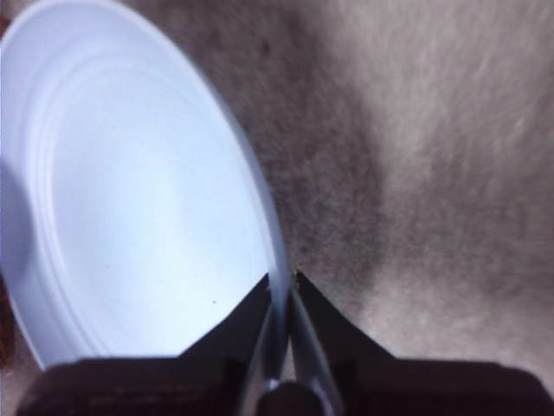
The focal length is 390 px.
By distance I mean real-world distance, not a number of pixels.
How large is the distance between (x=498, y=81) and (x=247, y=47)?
95 millimetres

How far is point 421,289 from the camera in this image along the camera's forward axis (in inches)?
5.37

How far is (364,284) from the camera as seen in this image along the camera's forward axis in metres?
0.146

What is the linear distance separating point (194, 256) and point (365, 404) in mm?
124

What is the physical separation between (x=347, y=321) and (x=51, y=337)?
188 mm

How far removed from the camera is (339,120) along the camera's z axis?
0.145 meters

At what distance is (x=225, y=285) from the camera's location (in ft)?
0.522

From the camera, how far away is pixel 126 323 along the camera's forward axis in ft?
0.648

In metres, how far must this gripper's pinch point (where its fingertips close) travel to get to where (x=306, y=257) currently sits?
0.036

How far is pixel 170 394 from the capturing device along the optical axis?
2.09 inches

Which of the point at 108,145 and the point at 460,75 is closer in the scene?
the point at 460,75

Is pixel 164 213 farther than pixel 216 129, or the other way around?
pixel 164 213

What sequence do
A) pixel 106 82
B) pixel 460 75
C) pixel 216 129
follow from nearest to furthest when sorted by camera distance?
pixel 460 75
pixel 216 129
pixel 106 82

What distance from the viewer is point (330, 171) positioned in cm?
14.9

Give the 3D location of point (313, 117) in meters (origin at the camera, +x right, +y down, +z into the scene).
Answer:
(0.011, -0.034, 0.150)

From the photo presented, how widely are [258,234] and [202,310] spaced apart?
0.050 metres

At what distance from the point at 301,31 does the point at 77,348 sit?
196 millimetres

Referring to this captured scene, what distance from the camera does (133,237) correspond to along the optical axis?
0.186 meters

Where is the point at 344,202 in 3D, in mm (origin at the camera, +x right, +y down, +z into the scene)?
(23, -2, 147)

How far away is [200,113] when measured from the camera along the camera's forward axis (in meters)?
0.149

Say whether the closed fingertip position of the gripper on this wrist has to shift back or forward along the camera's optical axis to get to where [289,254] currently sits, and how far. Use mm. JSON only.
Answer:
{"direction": "forward", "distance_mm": 37}

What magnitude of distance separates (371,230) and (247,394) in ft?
0.266

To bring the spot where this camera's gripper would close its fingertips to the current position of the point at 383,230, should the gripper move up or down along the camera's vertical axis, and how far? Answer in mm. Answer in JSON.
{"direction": "up", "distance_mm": 21}

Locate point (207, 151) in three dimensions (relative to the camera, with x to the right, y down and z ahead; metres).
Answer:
(-0.030, -0.022, 0.152)

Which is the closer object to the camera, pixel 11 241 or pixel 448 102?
pixel 448 102

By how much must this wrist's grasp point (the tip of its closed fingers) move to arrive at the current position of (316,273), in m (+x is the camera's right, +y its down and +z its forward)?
(0.012, -0.003, 0.032)

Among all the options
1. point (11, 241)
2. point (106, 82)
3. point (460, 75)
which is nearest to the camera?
point (460, 75)
